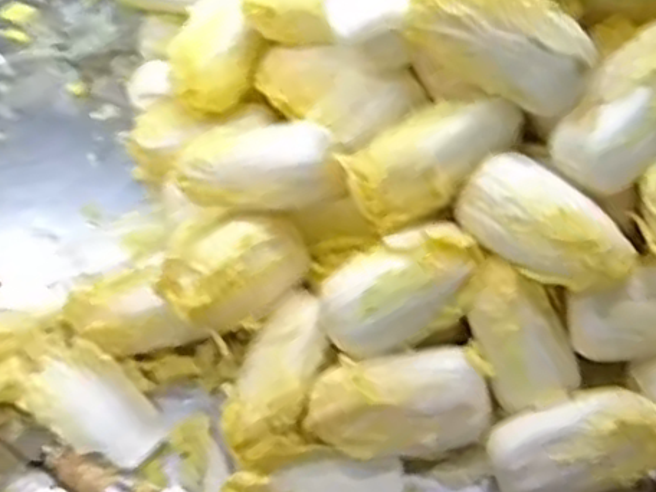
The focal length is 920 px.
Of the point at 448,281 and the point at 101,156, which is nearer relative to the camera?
the point at 448,281

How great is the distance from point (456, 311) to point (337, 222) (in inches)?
5.73

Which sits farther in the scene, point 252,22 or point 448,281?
point 252,22

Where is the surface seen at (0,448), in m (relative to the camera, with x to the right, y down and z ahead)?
(-0.269, 0.169, 0.783)

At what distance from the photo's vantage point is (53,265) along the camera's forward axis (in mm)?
889

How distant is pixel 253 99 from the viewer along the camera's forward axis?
867mm

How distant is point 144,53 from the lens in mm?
1021

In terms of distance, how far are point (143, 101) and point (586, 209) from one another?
0.46 meters

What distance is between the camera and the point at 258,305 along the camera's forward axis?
72.1 cm

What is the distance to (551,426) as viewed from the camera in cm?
66.1

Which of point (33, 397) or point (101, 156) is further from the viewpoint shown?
point (101, 156)

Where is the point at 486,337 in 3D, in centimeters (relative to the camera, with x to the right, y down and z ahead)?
(12.5, 7.2, 70.7)

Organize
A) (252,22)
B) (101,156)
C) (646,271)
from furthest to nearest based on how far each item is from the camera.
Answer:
1. (101,156)
2. (252,22)
3. (646,271)

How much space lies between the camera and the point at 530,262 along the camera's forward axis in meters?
0.69

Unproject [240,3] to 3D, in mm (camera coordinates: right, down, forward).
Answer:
(-75, -214, 839)

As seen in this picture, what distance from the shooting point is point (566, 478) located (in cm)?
65.4

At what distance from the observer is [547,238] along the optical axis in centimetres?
66.5

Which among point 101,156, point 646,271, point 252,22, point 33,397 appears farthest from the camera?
point 101,156

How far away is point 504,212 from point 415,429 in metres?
0.18

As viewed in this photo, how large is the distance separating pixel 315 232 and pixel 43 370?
0.26 metres

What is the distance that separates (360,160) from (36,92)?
0.46 meters

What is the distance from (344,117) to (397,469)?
0.963 feet

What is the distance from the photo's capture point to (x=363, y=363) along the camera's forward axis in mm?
707
